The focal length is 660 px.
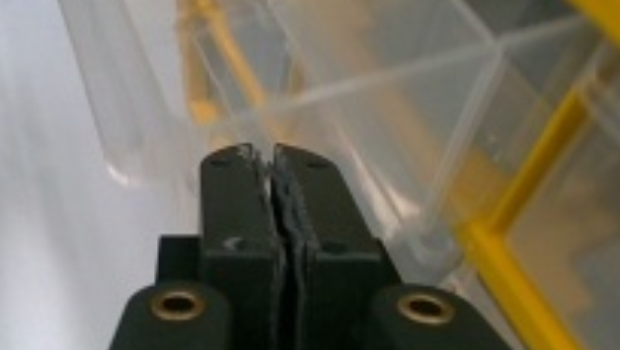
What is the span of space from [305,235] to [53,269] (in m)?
0.370

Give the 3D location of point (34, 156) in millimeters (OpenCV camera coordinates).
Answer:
(-200, -13, 457)

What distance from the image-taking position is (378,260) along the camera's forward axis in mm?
78

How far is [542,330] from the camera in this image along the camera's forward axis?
7.60 inches

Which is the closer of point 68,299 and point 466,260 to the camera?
point 466,260

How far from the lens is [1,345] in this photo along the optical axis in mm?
376

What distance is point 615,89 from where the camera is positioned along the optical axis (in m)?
0.137

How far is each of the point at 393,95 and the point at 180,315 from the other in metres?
0.078

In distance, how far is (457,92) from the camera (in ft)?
0.464

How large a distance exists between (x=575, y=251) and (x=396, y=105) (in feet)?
0.235

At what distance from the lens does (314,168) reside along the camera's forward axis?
4.14 inches

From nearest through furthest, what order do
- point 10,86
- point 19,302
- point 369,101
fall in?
point 369,101
point 19,302
point 10,86

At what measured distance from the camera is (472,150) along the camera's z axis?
16.4 cm

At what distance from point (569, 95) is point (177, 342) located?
123 millimetres

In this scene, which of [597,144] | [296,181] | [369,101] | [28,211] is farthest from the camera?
[28,211]

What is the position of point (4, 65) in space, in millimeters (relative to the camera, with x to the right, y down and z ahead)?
(-247, -89, 502)

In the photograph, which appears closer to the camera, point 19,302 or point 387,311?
point 387,311

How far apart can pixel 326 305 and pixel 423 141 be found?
83 mm

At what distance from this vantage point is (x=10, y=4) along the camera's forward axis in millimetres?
544

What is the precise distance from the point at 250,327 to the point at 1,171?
42.6cm

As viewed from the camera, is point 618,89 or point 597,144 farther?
point 597,144

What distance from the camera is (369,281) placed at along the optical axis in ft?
0.255

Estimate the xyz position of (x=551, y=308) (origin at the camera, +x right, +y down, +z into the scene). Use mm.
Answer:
(64, 36, 194)
